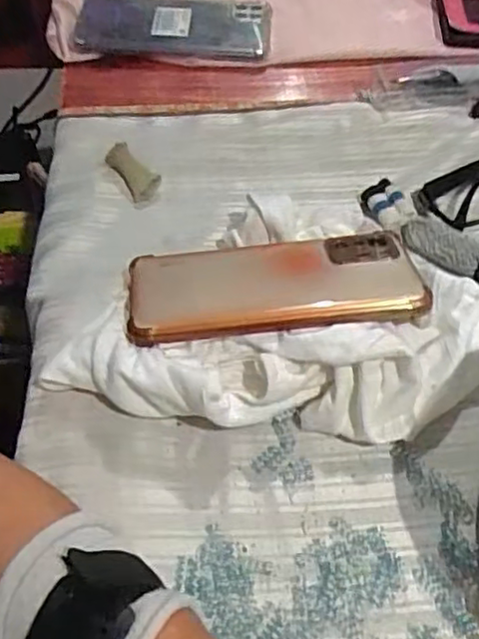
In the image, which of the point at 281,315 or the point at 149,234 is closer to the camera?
the point at 281,315

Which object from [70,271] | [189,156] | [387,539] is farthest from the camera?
[189,156]

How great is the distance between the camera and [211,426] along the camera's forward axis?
0.362 meters

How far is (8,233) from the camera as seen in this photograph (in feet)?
2.606

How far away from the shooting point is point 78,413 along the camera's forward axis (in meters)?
0.355

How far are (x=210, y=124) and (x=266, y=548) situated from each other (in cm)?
32.0

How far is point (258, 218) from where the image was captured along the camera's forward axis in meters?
0.408

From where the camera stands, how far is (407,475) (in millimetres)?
346

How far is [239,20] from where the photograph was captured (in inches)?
22.10

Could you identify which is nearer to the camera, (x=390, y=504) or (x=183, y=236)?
(x=390, y=504)

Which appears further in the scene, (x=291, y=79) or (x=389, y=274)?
(x=291, y=79)

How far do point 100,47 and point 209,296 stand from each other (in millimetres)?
320

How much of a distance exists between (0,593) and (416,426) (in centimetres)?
21.5

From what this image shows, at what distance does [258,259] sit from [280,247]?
17mm

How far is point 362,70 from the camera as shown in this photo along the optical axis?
0.542 metres

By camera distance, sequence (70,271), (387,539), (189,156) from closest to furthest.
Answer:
(387,539), (70,271), (189,156)

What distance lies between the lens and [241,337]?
0.353m

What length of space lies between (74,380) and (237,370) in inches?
3.43

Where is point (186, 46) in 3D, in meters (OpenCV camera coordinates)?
(-0.045, -0.230, 0.556)

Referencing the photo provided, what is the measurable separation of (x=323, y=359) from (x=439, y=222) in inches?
5.89

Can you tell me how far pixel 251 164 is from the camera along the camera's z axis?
18.82 inches

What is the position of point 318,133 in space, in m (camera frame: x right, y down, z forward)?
(0.059, -0.138, 0.492)

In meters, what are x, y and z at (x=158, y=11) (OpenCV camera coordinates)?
(-0.072, -0.271, 0.581)
